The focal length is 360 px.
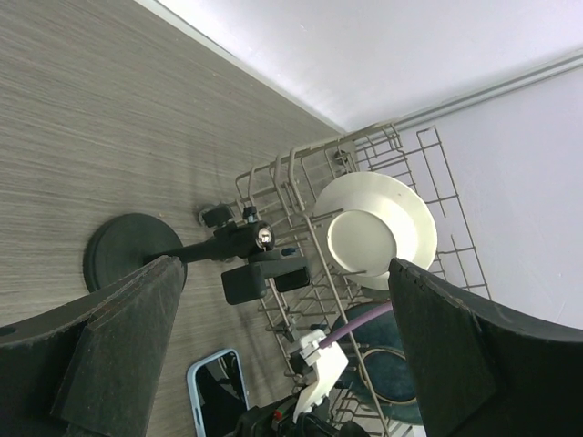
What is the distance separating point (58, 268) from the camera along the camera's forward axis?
31.5 centimetres

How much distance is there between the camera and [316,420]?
1.134ft

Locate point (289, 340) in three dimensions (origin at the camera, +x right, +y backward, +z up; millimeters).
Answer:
(-4, -442, -148)

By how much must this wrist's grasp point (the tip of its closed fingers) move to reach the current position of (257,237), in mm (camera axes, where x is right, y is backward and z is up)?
(-24, -126, 5)

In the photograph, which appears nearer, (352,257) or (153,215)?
(153,215)

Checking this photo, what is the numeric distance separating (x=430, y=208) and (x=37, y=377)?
3.072 feet

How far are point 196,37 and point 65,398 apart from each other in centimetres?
59.5

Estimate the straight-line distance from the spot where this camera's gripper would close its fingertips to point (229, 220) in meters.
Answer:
0.151

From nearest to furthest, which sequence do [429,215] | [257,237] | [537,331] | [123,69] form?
[537,331], [257,237], [123,69], [429,215]

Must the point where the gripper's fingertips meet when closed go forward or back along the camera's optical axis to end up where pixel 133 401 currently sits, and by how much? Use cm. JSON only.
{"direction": "back", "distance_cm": 4.7}

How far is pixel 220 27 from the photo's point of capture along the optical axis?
0.589m

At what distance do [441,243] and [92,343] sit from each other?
90.9 centimetres

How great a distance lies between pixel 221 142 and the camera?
535mm

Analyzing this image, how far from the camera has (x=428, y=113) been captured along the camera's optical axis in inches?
36.05

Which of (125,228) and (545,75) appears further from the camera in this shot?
(545,75)

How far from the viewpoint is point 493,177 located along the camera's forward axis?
32.95 inches

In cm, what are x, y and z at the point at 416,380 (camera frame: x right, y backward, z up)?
(4.1, -11.8, -5.3)

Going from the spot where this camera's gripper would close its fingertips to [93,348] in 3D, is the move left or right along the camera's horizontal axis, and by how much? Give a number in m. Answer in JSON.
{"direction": "left", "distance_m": 0.042}

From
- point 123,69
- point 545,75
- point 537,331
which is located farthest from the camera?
point 545,75

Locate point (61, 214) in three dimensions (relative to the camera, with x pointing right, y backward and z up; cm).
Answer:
(-21.3, -32.6, 0.6)

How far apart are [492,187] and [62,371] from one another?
92.9 centimetres

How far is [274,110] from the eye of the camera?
682 mm

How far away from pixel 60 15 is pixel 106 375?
0.425 meters

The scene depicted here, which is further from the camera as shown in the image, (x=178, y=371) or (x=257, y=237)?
(x=178, y=371)

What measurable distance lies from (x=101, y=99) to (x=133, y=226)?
0.145 meters

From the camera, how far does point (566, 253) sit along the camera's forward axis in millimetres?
744

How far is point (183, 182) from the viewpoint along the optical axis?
455mm
